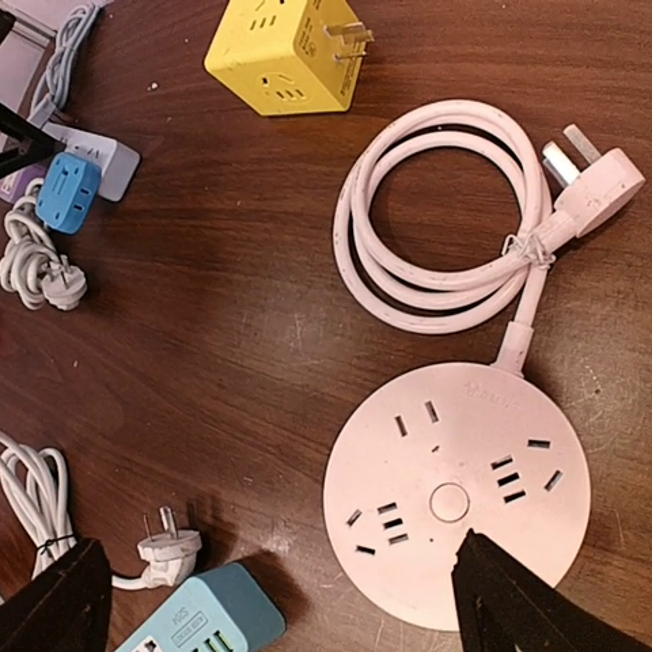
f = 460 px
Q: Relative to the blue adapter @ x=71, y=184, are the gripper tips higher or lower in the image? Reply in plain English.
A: In the image, the gripper tips appear lower than the blue adapter @ x=71, y=184.
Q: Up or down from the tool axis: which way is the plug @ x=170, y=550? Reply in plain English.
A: In the gripper's own frame, the vertical direction toward the plug @ x=170, y=550 is down.
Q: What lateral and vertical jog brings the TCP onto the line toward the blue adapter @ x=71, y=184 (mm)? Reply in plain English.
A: The in-plane displacement between the gripper axis and the blue adapter @ x=71, y=184 amounts to 151 millimeters left and 58 millimeters up.
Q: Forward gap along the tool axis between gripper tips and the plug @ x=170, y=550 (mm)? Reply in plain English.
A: The gripper's remaining advance to be level with the plug @ x=170, y=550 is 82 millimeters.
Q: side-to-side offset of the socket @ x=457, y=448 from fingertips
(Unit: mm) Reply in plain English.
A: The lateral shift required before the jaws line up with the socket @ x=457, y=448 is 61 millimeters right.
